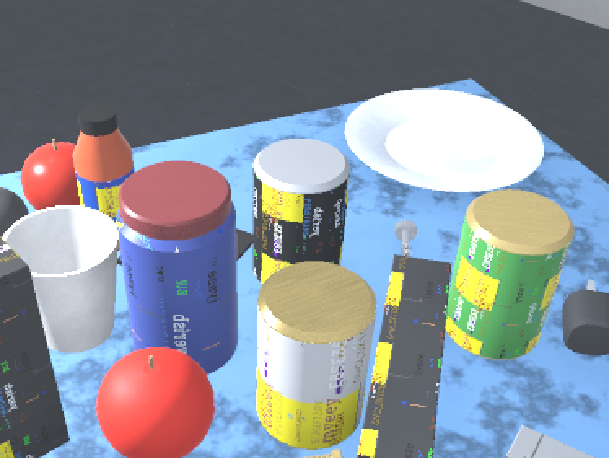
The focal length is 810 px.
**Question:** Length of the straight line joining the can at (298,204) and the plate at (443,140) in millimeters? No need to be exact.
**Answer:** 306mm

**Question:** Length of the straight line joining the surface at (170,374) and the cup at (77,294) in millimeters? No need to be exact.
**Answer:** 105mm

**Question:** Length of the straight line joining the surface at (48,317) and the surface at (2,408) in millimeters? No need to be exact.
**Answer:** 102mm

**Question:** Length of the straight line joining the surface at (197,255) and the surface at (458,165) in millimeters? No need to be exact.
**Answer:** 389mm

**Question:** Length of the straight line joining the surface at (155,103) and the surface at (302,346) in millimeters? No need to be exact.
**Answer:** 2388mm

